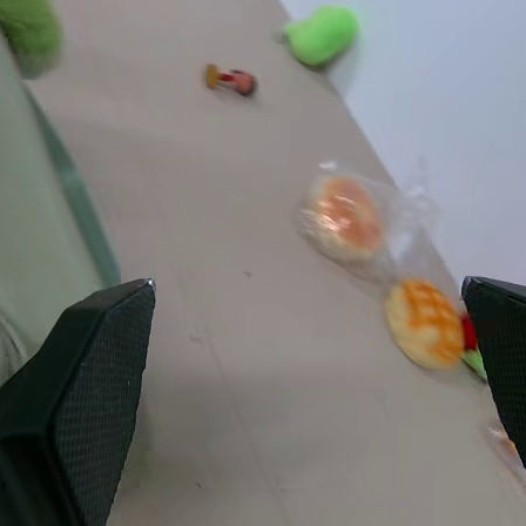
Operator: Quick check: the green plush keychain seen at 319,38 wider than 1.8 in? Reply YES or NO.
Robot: YES
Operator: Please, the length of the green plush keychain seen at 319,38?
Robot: 10.2 cm
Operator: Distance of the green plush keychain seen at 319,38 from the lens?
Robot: 66.3 cm
